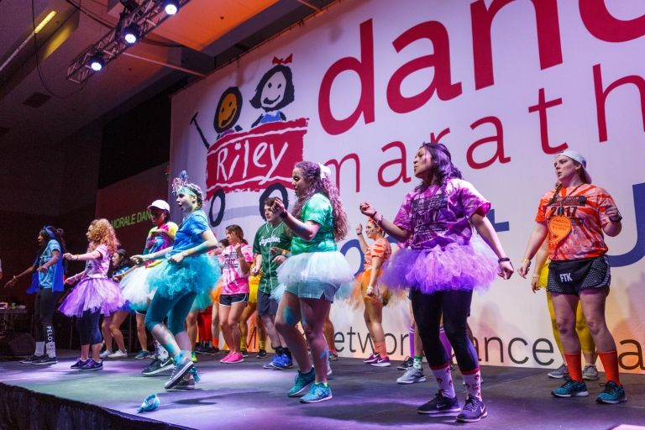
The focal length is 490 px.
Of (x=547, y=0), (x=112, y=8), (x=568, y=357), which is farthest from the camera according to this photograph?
(x=112, y=8)

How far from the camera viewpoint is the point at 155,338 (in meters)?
3.33

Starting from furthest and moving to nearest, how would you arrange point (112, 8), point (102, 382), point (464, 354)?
1. point (112, 8)
2. point (102, 382)
3. point (464, 354)

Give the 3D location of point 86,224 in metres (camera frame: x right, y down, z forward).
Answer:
(-6.30, 0.26, 13.02)

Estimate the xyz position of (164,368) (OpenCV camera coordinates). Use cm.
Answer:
(-151, 146, 466)

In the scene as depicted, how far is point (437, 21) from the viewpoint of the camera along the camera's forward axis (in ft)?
18.5

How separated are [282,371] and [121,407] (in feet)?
6.40

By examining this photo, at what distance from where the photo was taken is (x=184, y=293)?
3432 millimetres

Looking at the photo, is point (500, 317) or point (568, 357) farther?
point (500, 317)

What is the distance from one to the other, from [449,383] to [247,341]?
5.06m

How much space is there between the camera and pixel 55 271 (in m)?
5.73

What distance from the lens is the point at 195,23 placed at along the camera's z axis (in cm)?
797

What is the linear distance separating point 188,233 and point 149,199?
289 inches

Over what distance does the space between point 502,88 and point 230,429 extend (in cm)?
421

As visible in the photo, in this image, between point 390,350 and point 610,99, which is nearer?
point 610,99

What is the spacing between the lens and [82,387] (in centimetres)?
376

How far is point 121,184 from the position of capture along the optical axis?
37.4 feet

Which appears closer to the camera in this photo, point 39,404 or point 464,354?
point 464,354

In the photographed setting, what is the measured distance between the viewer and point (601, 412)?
2.53 meters

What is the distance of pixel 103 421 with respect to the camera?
110 inches

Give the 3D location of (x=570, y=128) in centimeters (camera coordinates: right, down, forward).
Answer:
(226, -78, 445)

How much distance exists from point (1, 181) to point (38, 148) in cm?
142

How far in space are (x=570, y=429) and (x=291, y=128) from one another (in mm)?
5872
